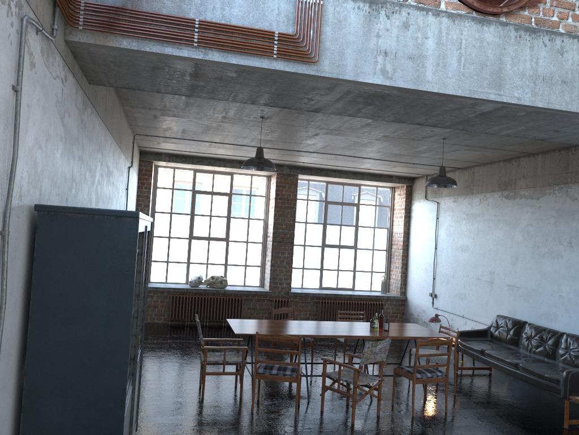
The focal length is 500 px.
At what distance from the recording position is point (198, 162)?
11.7 m

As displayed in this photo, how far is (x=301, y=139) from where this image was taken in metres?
8.81

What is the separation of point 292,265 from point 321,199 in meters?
2.09

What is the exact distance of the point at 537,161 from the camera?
28.2 ft

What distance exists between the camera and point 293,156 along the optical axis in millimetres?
10773

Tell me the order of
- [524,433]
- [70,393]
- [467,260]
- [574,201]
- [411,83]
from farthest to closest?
[467,260]
[574,201]
[524,433]
[411,83]
[70,393]

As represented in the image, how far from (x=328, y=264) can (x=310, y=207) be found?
5.24 ft

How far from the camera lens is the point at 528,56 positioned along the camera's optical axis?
166 inches

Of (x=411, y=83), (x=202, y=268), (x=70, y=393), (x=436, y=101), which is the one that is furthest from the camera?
(x=202, y=268)

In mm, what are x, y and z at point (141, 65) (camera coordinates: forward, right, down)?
(3819, -1126, -1152)

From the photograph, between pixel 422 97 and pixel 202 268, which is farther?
pixel 202 268

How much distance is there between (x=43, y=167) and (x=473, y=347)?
7321 millimetres

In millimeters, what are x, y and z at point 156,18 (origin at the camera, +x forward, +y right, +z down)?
(3507, -927, -1390)

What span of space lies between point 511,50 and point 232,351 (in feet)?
23.0

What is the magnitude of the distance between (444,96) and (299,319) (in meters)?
8.96

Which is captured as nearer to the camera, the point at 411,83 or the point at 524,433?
the point at 411,83

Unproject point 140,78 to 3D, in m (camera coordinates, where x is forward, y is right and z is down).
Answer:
(4.15, -1.23, -1.15)

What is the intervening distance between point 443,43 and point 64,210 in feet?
10.1

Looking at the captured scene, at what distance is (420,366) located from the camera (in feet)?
21.3

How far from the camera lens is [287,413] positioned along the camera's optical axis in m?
6.25

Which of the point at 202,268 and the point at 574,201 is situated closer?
the point at 574,201

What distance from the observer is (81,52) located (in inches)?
142

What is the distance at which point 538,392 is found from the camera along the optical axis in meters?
7.89
